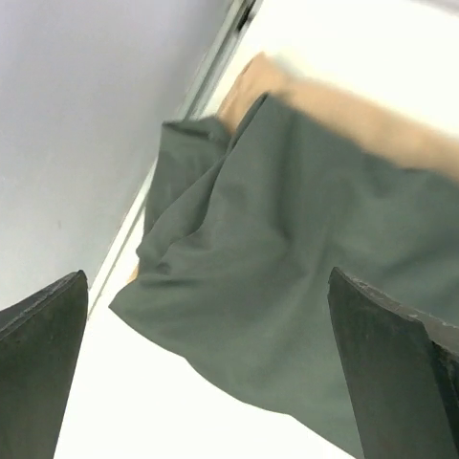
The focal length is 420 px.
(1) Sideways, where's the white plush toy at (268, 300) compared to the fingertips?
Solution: I can't answer that: there isn't a white plush toy in the photo.
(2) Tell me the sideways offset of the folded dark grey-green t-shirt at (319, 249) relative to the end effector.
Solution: 7.8 cm right
